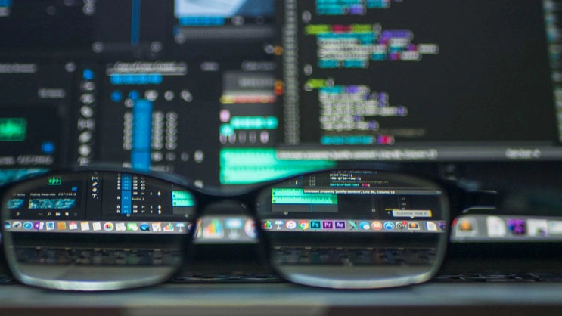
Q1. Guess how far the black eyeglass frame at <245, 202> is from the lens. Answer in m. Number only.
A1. 0.121

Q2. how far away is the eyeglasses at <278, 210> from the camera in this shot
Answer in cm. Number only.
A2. 12.4

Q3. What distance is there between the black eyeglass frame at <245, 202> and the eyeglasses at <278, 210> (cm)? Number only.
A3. 1.0

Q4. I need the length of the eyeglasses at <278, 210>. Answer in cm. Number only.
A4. 13.1

